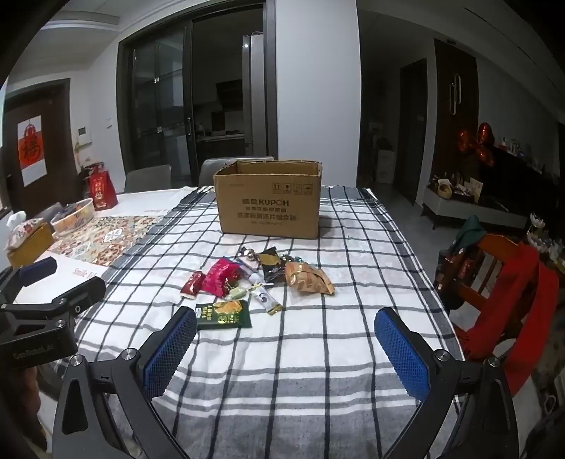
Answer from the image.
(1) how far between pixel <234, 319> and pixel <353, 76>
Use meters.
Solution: Measured in 3D, the distance from pixel <234, 319> to pixel <353, 76> is 1.61 m.
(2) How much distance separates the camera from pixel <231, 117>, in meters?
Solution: Pixel <231, 117> appears at a camera distance of 3.39 m.
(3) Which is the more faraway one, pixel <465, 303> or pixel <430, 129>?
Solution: Of pixel <465, 303> and pixel <430, 129>, the camera is farther from pixel <430, 129>.
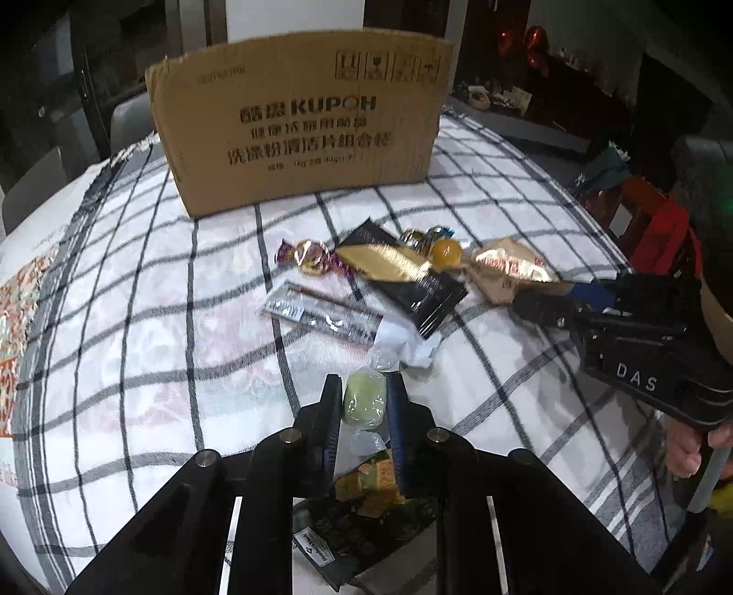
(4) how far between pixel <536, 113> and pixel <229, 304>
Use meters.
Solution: Measured in 3D, the distance from pixel <536, 113> to pixel <229, 304> is 3.04 m.
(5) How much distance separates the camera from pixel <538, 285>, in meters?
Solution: Pixel <538, 285> appears at a camera distance of 0.14 m.
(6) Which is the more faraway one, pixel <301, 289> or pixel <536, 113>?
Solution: Of pixel <301, 289> and pixel <536, 113>, the camera is farther from pixel <536, 113>.
